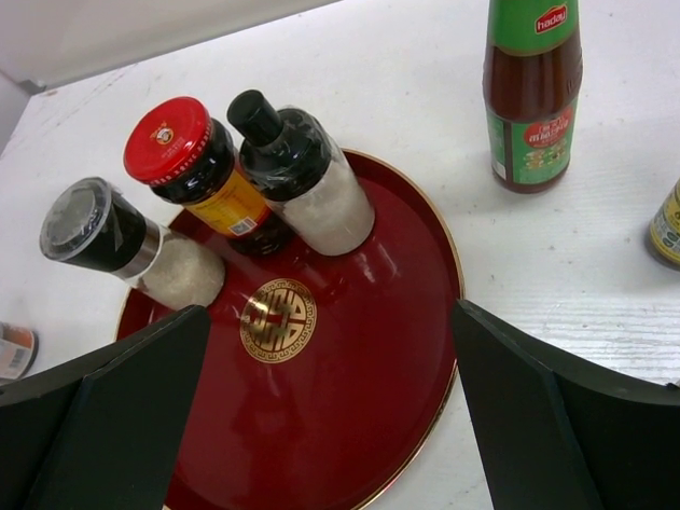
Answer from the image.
Let me check the distance from the spot at pixel 275,13 to the spot at pixel 80,281. Give it in metres.
=> 0.400 meters
what depth is the spot at pixel 179,493 at
Give it in metres.
=> 0.306 meters
What distance is the spot at pixel 275,13 from the camera at (metres)?
=> 0.537 meters
For this image, determine the depth of the spot at pixel 612,28. Give it in metres.
=> 0.338 meters
